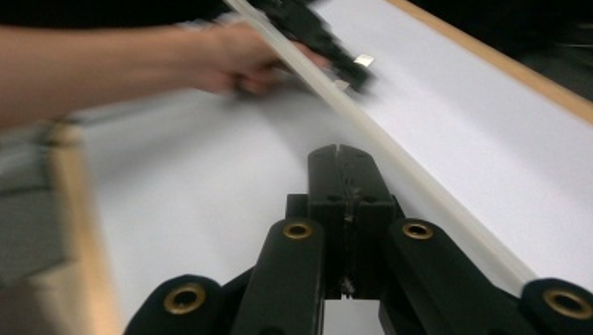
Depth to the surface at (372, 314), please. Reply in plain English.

Measured from the camera, the surface at (372, 314) is 25.1 centimetres away.

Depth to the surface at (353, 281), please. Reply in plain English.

Measured from the camera, the surface at (353, 281) is 8.3 centimetres away.

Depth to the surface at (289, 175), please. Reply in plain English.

Measured from the camera, the surface at (289, 175) is 33.5 centimetres away.

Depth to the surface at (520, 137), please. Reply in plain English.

Measured from the camera, the surface at (520, 137) is 37.4 centimetres away.

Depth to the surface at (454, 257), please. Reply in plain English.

Measured from the camera, the surface at (454, 257) is 6.4 centimetres away.

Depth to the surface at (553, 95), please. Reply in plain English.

Measured from the camera, the surface at (553, 95) is 45.0 centimetres away.

